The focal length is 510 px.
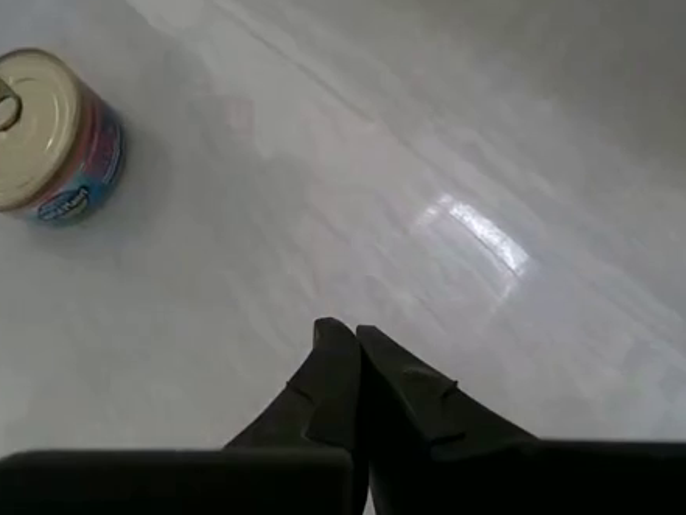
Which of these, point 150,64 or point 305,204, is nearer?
point 305,204

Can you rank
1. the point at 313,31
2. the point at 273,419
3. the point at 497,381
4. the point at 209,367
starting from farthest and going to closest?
1. the point at 313,31
2. the point at 209,367
3. the point at 497,381
4. the point at 273,419

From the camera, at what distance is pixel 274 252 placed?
0.786 feet

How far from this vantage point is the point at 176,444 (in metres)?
0.23

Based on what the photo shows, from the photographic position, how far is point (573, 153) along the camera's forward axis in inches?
8.69

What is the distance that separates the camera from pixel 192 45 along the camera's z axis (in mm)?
280

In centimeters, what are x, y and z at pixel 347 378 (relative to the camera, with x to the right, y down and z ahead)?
(0.1, 1.9, 7.8)

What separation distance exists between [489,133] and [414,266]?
0.07 meters

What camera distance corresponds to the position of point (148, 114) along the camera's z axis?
275 millimetres

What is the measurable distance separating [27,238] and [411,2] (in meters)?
0.25

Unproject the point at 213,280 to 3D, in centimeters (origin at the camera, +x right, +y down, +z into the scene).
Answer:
(-6.4, 1.1, 24.3)

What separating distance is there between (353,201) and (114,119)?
14.4cm

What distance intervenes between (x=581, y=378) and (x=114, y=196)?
0.24m

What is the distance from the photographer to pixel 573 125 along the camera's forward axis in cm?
22.3

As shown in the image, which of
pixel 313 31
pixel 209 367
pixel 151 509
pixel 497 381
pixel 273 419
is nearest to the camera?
pixel 151 509

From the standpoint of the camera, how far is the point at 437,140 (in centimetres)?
23.5

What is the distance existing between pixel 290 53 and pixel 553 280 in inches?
6.78

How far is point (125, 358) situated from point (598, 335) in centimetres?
21.4

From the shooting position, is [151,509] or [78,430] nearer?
[151,509]

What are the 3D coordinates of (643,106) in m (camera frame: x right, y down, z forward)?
(0.126, -0.064, 0.219)

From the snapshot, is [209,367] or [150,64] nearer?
[209,367]

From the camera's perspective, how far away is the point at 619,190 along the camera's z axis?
0.700 feet

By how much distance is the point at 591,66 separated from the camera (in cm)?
22.8
